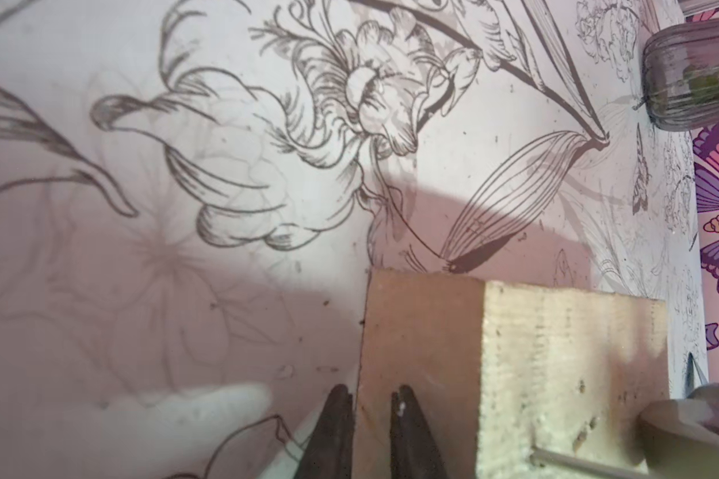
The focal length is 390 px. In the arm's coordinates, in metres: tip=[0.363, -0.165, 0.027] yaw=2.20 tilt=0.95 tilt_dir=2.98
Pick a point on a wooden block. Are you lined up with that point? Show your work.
Wooden block: pixel (500, 390)
Spot straight below the gripper: (334, 389)
Error right in the picture ≈ 0.015 m
Error up in the picture ≈ 0.005 m
Picture right, in the arm's axes = (cos(yaw), sin(yaw)) = (cos(2.20), sin(2.20)) = (-0.589, 0.808)
Picture up, in the arm's axes = (-sin(yaw), cos(yaw)) = (-0.808, -0.589)
Move = error right * picture right + error up * picture up = 0.015 * (-0.589, 0.808) + 0.005 * (-0.808, -0.589) = (-0.013, 0.009) m
New position = tip + move = (0.363, -0.165) + (-0.013, 0.009) = (0.350, -0.156) m
Length of the move = sqrt((-0.013)^2 + 0.009^2) = 0.016 m
Lined up (within 0.02 m)? 0.016 < 0.02, so yes
